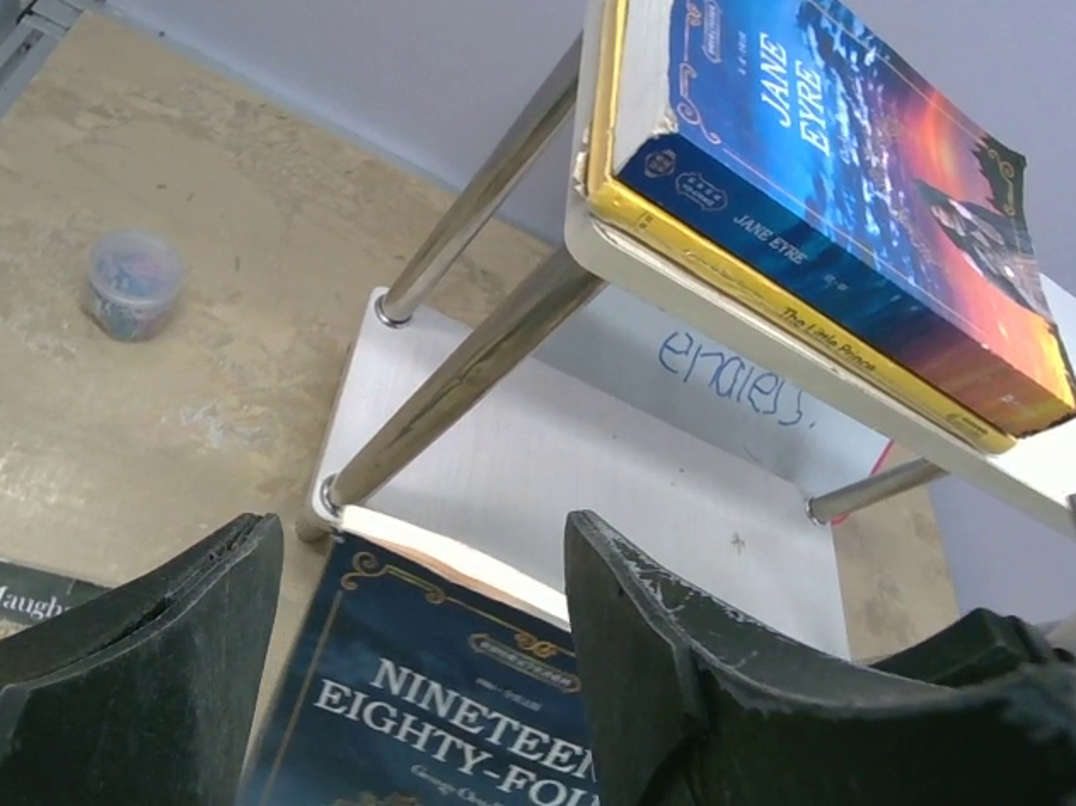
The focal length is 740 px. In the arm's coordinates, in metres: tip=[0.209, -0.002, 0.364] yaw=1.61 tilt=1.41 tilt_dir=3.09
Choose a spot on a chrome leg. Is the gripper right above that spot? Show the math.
Chrome leg: at (551, 106)
Where the gripper would land: (144, 738)
Error right in the image ~ 0.103 m
Error up in the image ~ 0.283 m
Image right, in the arm's axes = (cos(yaw), sin(yaw)) = (cos(1.61), sin(1.61)) = (-0.039, 0.999)
Image up, in the arm's axes = (-sin(yaw), cos(yaw)) = (-0.999, -0.039)
Move = error right * image right + error up * image up = 0.103 * (-0.039, 0.999) + 0.283 * (-0.999, -0.039) = (-0.287, 0.092) m
New position = tip + move = (0.209, -0.002) + (-0.287, 0.092) = (-0.078, 0.090) m
Length of the move = sqrt((-0.287)**2 + 0.092**2) = 0.301 m
Lined up (within 0.02 m)? 0.301 >= 0.02, so no
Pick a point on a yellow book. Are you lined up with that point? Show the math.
Yellow book: at (621, 208)
Where the gripper would land: (144, 738)
Error right in the image ~ 0.067 m
Error up in the image ~ 0.121 m
Image right, in the arm's axes = (cos(yaw), sin(yaw)) = (cos(1.61), sin(1.61)) = (-0.039, 0.999)
Image up, in the arm's axes = (-sin(yaw), cos(yaw)) = (-0.999, -0.039)
Move = error right * image right + error up * image up = 0.067 * (-0.039, 0.999) + 0.121 * (-0.999, -0.039) = (-0.123, 0.062) m
New position = tip + move = (0.209, -0.002) + (-0.123, 0.062) = (0.086, 0.060) m
Length of the move = sqrt((-0.123)**2 + 0.062**2) = 0.138 m
Lined up (within 0.02 m)? 0.138 >= 0.02, so no
